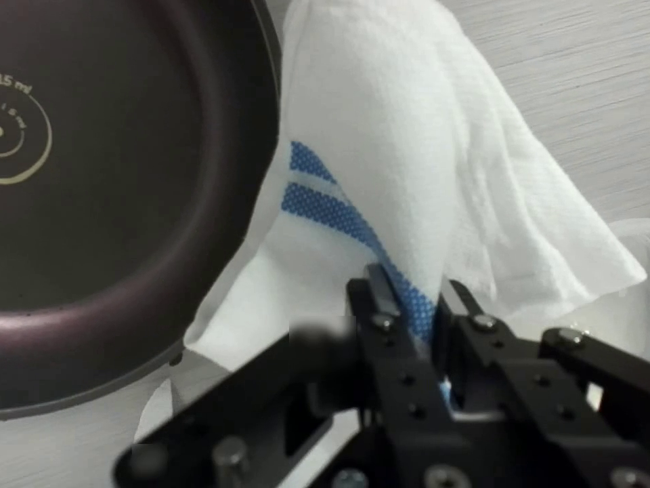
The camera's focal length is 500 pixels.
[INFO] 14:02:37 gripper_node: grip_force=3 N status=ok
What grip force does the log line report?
3 N
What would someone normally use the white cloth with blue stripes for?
Drying or wiping things
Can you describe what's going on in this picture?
A black gripper is holding or touching a white cloth with blue stripes. A dark round pan sits to the left, and both are on a light grey surface. Something clear or whitish is partly visible at the right edge.
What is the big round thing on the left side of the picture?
It is a dark pan with light markings in its middle.
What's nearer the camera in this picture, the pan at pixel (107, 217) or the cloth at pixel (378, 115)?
the cloth
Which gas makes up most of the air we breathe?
Nitrogen
